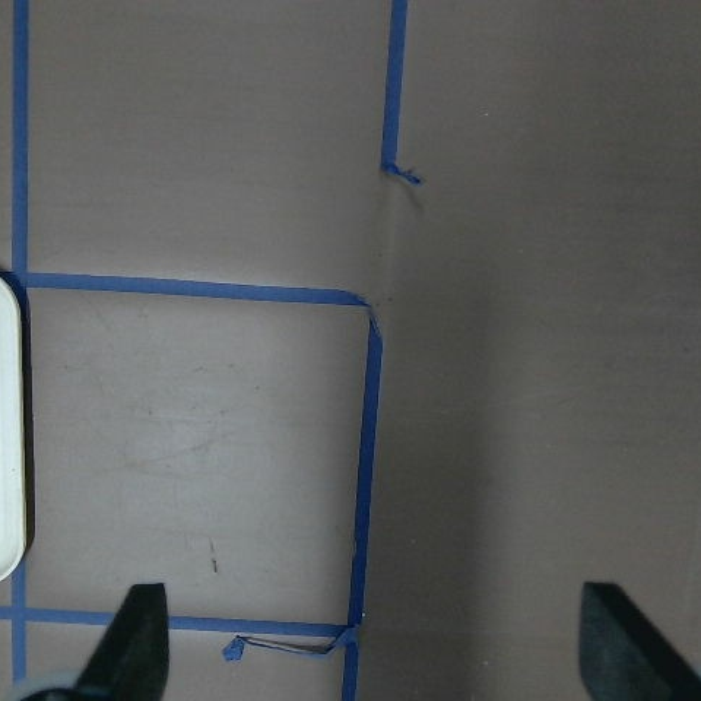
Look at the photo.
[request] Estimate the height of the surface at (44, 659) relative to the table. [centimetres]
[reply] About 0.0 cm
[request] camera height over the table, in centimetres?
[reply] About 45.3 cm
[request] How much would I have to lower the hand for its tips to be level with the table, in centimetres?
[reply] About 30.2 cm
